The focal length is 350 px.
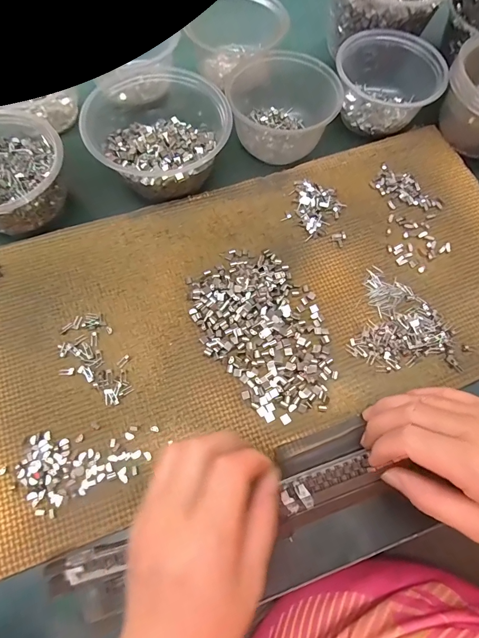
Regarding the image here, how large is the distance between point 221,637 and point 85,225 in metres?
0.330

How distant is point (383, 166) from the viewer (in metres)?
0.378

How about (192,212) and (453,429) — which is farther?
(192,212)

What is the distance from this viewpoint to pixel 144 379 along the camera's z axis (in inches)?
11.38

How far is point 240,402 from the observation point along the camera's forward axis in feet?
0.930

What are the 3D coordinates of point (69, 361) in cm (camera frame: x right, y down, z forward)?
(-14.0, 3.5, 28.9)

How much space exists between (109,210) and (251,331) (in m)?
0.226

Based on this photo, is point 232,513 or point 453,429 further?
point 453,429

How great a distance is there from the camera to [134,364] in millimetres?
293

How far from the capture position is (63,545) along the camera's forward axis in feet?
0.802

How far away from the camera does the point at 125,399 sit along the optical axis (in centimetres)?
28.2

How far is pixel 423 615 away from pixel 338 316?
0.245 meters

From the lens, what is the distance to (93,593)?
0.238 metres

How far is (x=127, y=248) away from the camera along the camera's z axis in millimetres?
335

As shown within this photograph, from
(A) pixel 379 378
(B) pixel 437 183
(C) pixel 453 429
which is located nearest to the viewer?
(C) pixel 453 429

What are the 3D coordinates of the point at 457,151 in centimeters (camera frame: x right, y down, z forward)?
(24.2, -18.7, 39.0)

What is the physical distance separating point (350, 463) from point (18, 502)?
24.0 cm

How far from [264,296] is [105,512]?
206mm

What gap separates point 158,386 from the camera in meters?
0.287

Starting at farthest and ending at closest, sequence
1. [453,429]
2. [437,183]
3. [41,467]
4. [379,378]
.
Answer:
[437,183] → [379,378] → [41,467] → [453,429]

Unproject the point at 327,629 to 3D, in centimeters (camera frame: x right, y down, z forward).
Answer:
(7.4, 26.0, 29.5)

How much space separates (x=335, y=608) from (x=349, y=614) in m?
0.012
